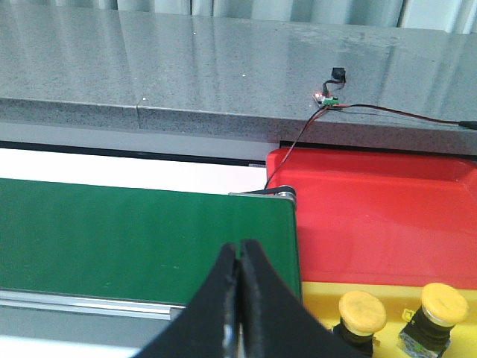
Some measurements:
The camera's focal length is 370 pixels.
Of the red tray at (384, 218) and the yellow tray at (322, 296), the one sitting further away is the red tray.
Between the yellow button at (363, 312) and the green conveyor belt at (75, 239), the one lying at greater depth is the green conveyor belt.
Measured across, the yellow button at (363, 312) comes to 4 cm.
